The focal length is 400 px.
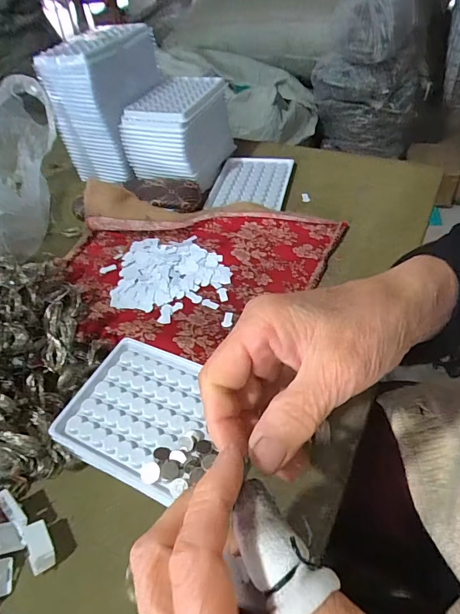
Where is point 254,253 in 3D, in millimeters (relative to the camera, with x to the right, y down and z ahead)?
(26, -55, 411)

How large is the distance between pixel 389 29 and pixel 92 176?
1.388 meters

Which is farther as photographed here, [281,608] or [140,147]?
[140,147]

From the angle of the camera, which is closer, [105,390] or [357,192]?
[105,390]

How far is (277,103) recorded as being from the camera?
1.599 m

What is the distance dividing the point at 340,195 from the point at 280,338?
0.360 metres

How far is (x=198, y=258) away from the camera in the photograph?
410mm

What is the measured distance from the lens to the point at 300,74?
1.819 m

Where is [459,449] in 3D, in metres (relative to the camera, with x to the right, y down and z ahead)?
(0.183, 0.114, 0.316)

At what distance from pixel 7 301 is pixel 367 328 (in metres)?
0.293

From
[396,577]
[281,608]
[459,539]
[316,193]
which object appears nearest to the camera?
[281,608]

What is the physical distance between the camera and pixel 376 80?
1.400 meters

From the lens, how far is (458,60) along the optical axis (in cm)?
215.1

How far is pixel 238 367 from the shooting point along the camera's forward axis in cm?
18.6

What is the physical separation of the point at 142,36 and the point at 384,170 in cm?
35.5

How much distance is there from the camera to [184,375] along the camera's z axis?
30.8cm

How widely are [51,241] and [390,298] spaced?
42.1 cm

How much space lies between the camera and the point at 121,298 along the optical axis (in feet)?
1.286

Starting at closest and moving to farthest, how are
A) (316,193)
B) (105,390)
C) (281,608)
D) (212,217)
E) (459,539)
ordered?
(281,608) < (459,539) < (105,390) < (212,217) < (316,193)

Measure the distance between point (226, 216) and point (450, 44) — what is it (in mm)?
2445

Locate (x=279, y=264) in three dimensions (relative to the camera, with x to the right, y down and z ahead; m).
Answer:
(0.050, -0.043, 0.400)

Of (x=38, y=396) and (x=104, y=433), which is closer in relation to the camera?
(x=104, y=433)

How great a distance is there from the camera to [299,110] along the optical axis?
1652 millimetres
